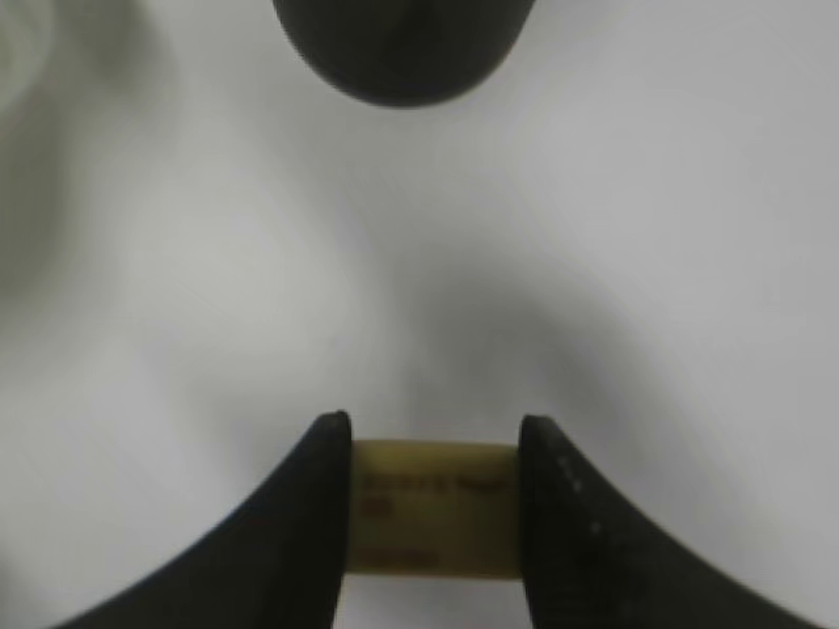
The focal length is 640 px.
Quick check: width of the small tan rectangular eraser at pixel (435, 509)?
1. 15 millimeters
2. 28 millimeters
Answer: 2.
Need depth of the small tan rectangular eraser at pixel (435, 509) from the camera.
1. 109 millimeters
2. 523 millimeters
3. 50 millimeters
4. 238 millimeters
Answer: 1.
